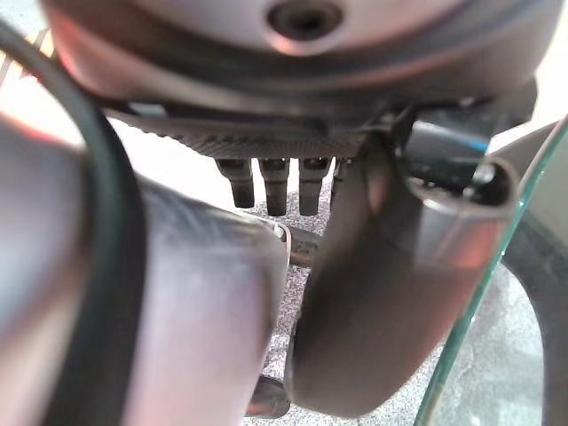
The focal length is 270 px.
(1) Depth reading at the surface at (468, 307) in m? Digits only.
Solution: 0.191
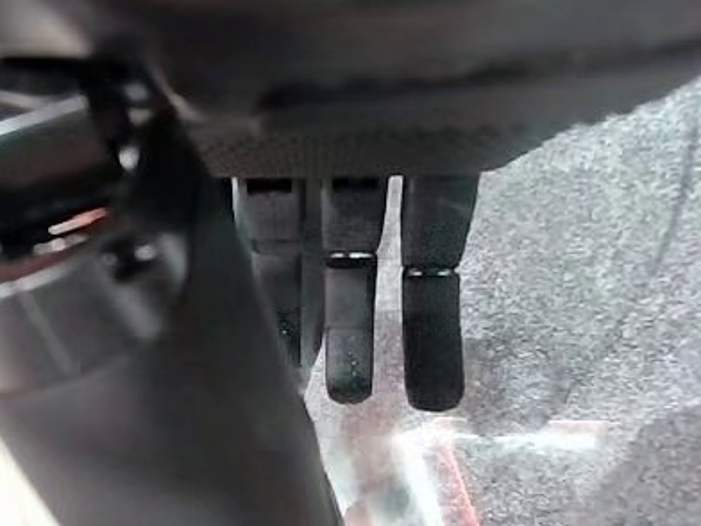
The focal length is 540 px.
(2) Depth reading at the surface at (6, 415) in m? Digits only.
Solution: 0.054
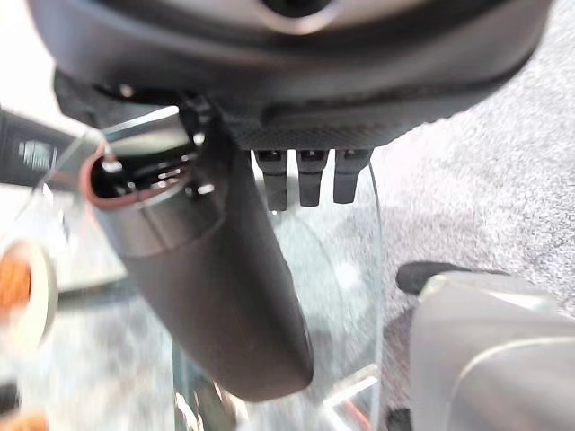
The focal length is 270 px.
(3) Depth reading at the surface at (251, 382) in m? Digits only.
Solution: 0.093
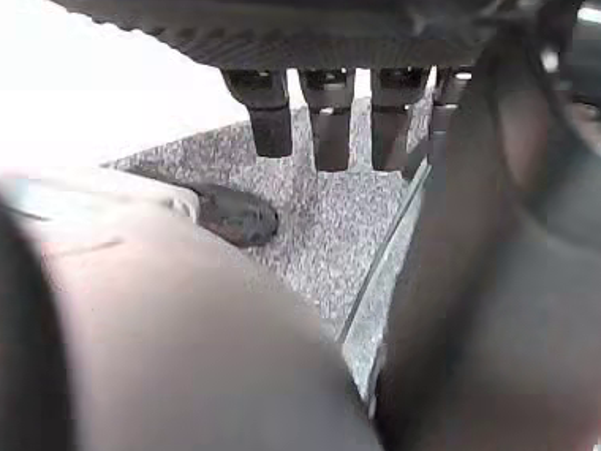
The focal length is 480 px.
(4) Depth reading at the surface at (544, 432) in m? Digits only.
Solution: 0.073
